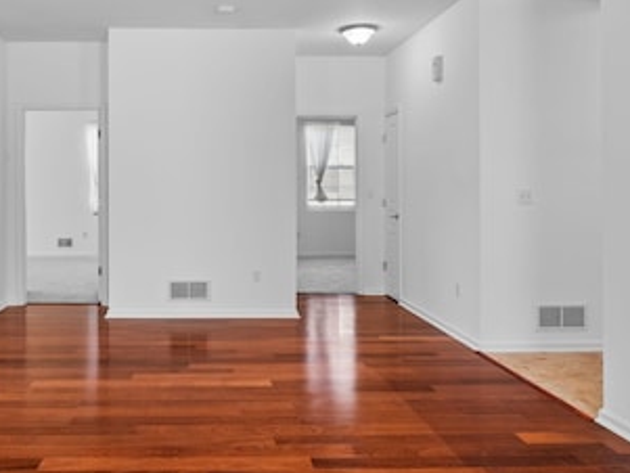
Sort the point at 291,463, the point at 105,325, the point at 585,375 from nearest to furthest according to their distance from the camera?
the point at 291,463, the point at 585,375, the point at 105,325

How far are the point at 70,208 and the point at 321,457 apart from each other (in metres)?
8.56

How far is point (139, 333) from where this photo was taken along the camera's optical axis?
5285mm

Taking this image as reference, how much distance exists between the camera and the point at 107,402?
358 cm

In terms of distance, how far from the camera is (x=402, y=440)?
329 cm

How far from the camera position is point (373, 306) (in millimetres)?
6791

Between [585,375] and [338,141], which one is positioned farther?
[338,141]

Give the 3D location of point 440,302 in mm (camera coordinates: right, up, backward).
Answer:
(1084, -571, -5899)

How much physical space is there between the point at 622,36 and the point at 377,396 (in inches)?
94.4

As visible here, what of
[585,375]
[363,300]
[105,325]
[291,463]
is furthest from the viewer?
[363,300]

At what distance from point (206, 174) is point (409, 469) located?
12.2ft

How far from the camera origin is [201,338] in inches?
206

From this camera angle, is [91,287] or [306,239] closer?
[91,287]

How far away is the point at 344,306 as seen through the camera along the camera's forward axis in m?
6.78

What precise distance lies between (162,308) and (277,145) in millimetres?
1995

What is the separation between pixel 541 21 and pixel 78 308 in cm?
510

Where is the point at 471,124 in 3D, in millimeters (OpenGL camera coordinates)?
(1233, 932, -5171)

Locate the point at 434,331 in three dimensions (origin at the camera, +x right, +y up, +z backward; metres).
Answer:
(0.99, -0.81, -5.74)

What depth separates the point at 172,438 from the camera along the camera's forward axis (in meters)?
3.14

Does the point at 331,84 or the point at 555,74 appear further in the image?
the point at 331,84

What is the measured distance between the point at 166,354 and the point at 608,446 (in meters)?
2.87

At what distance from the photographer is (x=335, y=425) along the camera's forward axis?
343 centimetres

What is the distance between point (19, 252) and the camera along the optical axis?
6.32 m
